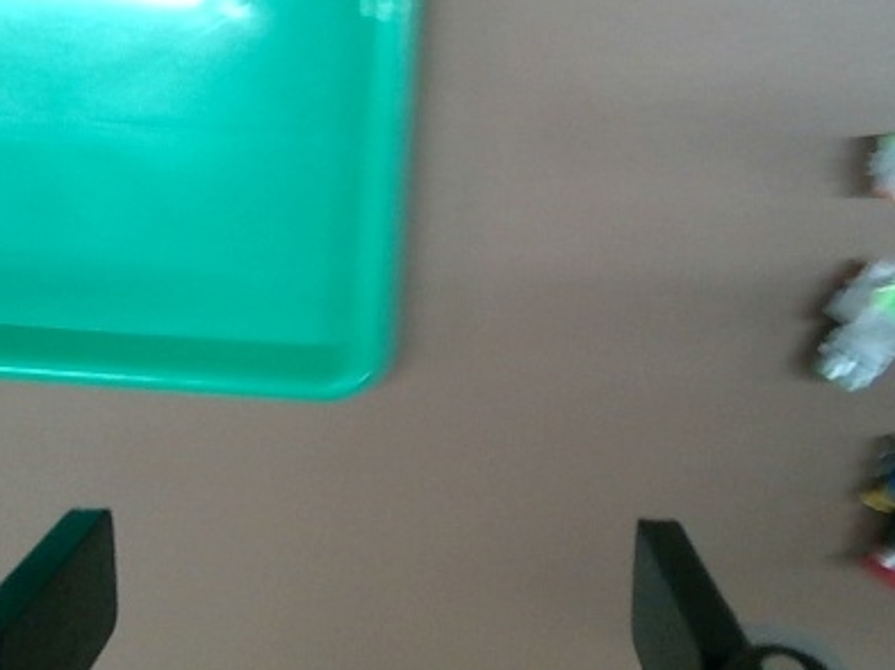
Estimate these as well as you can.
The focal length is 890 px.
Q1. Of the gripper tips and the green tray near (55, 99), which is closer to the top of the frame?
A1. The green tray near (55, 99) is nearer the top of the frame than the gripper tips.

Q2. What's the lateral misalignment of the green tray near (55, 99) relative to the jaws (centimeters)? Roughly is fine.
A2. About 17 cm left.

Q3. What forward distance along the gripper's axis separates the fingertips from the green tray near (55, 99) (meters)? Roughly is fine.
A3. 0.27 m ahead.

